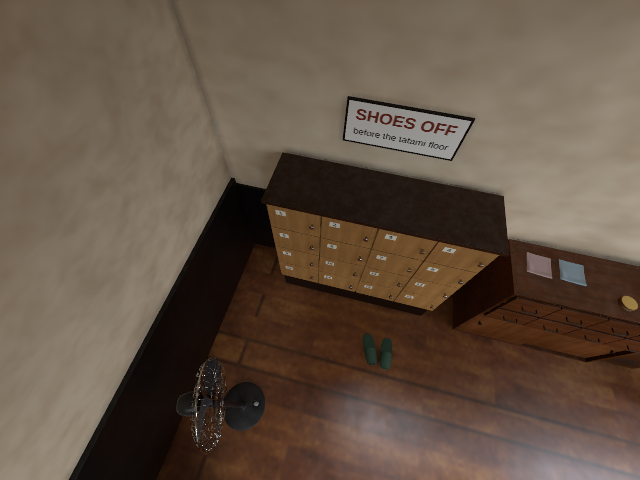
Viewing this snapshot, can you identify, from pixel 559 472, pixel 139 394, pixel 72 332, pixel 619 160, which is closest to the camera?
pixel 72 332

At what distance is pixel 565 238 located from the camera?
1.862 m

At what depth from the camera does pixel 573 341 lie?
220.4cm

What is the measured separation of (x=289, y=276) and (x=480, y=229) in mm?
1598

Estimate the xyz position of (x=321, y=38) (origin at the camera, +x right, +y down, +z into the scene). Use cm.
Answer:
(0.6, -84.3, 121.9)

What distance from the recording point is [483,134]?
140.3 cm

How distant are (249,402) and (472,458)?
1690 millimetres

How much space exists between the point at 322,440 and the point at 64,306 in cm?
190.2

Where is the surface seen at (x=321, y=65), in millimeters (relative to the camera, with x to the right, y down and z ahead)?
(7, -786, 1314)

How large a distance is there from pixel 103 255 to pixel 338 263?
1335mm

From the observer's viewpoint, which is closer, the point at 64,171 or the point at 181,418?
the point at 64,171

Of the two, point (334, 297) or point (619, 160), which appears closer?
point (619, 160)

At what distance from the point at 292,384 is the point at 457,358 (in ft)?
4.590

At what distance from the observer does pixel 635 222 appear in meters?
1.622

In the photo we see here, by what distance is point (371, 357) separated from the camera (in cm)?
241.9

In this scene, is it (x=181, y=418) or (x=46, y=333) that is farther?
(x=181, y=418)

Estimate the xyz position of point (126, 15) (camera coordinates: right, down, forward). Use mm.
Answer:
(-700, -812, 1055)

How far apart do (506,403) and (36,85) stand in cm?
322.5

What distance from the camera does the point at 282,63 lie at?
1.350 m

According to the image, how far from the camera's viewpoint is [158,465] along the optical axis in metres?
1.999

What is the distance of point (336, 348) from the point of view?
8.150ft

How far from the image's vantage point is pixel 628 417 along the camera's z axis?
7.477ft

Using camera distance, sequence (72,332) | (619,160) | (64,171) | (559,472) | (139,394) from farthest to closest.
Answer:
(559,472)
(139,394)
(619,160)
(72,332)
(64,171)
